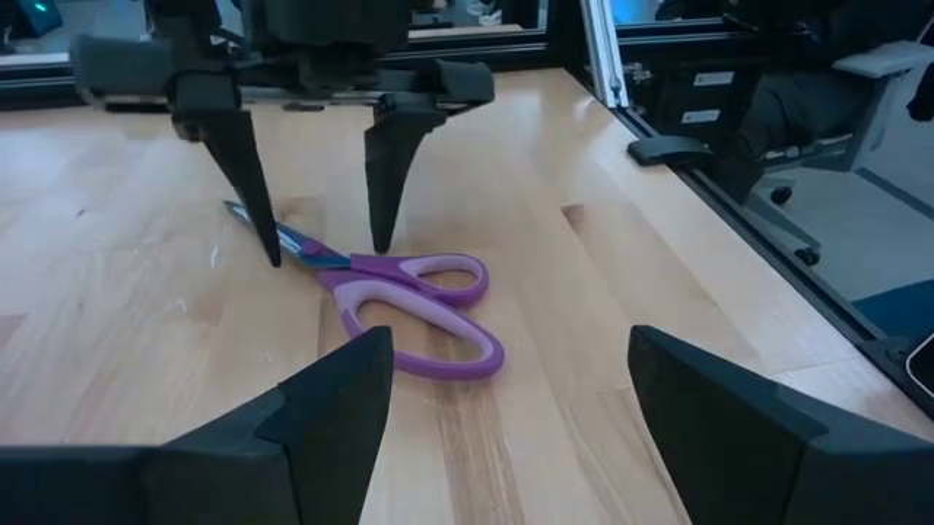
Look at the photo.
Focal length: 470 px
the purple-handled scissors near (365, 277) L/R = Left
axial distance tip to the purple-handled scissors near (365, 277) = 12.4 cm
